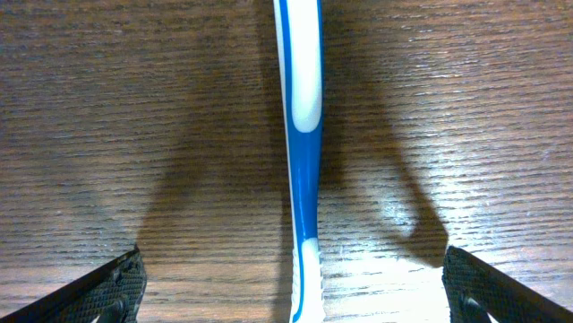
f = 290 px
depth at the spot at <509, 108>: 8.2 cm
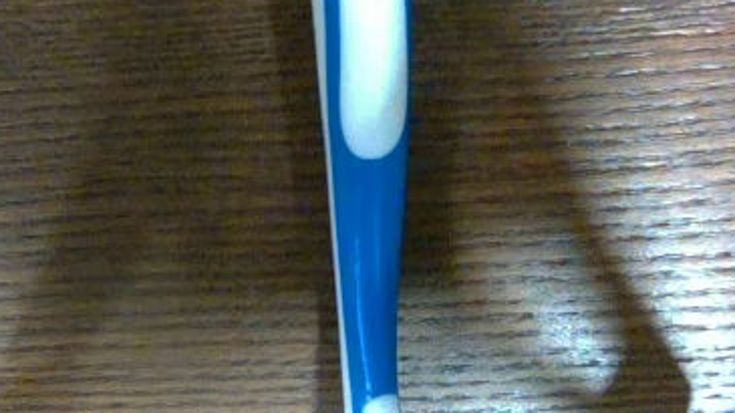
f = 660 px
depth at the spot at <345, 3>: 6.6 cm
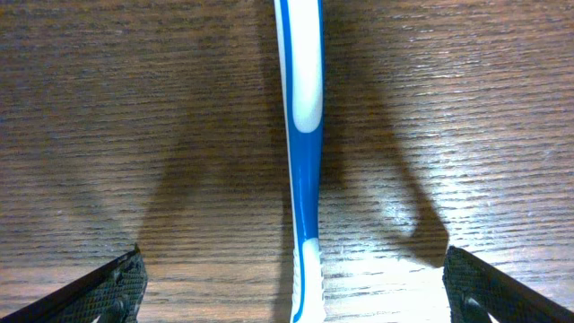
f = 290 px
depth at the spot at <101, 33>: 7.2 cm
